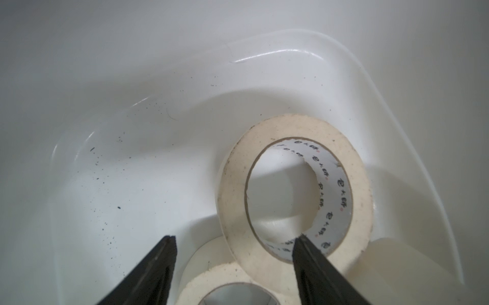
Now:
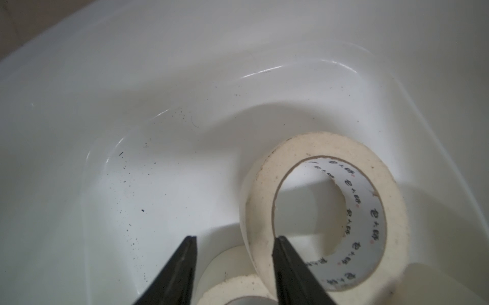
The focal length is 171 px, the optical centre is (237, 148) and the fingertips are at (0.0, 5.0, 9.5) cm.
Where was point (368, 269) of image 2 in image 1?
[340, 235]
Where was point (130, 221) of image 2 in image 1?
[106, 220]
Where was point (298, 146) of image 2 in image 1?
[262, 133]
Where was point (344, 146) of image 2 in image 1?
[305, 125]
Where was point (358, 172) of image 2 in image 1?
[322, 147]
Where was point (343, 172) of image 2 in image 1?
[309, 150]
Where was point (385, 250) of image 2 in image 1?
[353, 214]
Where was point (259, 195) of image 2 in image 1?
[229, 188]
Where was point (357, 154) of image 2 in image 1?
[319, 130]
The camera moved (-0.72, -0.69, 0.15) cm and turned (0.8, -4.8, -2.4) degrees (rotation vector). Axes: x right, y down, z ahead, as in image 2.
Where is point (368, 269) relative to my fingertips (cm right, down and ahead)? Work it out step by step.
Same point in image 1: (340, 235)
Lens distortion: small, but non-square pixels can throw off triangulation
Depth ~ 11.1 cm
Right of the camera ~ 8.5 cm
Down from the camera ~ 7.4 cm
Offset = (right, down, depth) - fingertips = (8.5, 7.4, 11.1) - (0.0, 5.0, 9.5) = (8.5, 2.4, 1.6) cm
Between the fingers? no
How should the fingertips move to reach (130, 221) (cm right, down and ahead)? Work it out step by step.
Same point in image 1: (106, 220)
Lens distortion: small
With the camera's turn undone = (106, 220) rotated by (-0.8, 4.8, 2.4) degrees = (124, 214)
Disparity in y = 214 - 221 = -7 px, too small to triangulate
Depth ~ 17.3 cm
Right of the camera ~ -10.8 cm
Down from the camera ~ 6.9 cm
Offset = (right, down, depth) - fingertips = (-10.8, 6.9, 17.3) - (0.0, 5.0, 9.5) = (-10.8, 1.9, 7.8) cm
Between the fingers? no
